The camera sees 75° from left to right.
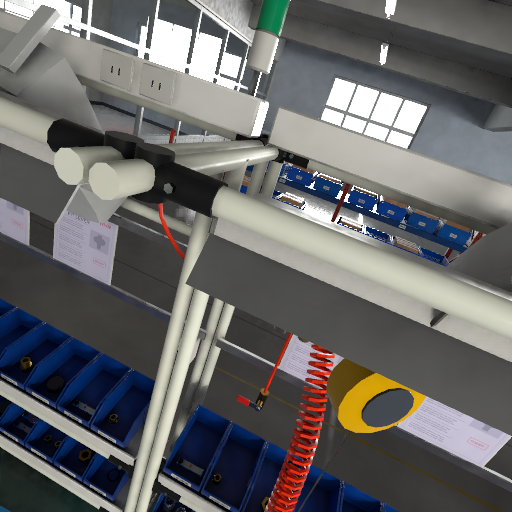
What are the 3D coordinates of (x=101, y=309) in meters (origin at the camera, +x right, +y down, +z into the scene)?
(-1.311, 0.454, 2.832)

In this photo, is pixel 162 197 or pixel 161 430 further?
pixel 161 430

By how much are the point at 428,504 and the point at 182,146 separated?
9.031 feet

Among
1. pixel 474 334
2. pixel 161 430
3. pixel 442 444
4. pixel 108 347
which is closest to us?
pixel 474 334

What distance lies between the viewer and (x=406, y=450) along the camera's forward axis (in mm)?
2486

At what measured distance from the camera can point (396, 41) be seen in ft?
20.487

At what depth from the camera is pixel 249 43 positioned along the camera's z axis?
760.7 cm

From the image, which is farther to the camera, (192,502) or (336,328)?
(192,502)

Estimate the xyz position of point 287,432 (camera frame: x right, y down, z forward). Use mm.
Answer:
(218, 1224, 2314)

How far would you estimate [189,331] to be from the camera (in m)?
0.616

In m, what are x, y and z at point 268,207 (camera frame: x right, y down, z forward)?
(0.010, -0.039, 0.269)

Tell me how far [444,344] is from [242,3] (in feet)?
26.584

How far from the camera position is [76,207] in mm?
799

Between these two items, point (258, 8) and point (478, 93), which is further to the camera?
point (258, 8)

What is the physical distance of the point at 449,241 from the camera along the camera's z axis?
5217 mm

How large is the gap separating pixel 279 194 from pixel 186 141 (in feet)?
7.301

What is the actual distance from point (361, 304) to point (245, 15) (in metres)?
8.296

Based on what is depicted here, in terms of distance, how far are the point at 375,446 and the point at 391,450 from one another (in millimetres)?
127

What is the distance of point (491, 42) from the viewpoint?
3753 mm

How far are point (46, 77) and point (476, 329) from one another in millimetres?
679

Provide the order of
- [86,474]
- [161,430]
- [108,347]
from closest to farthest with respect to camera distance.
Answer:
[161,430]
[86,474]
[108,347]

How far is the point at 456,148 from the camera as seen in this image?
30.367ft

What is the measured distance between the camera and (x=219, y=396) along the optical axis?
2.409m
